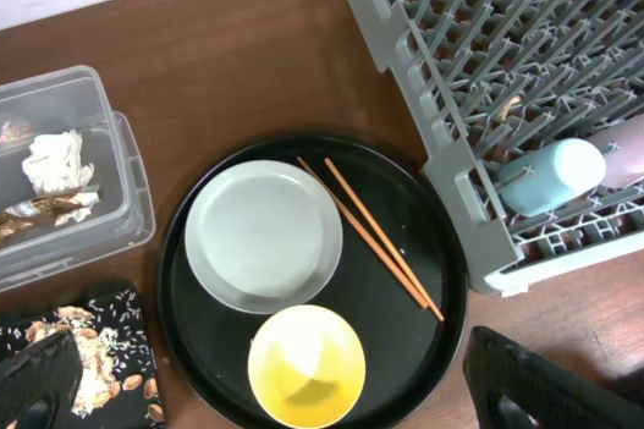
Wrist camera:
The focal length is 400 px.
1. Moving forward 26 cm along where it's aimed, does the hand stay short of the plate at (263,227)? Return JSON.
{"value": true}
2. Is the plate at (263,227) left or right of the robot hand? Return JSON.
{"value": "left"}
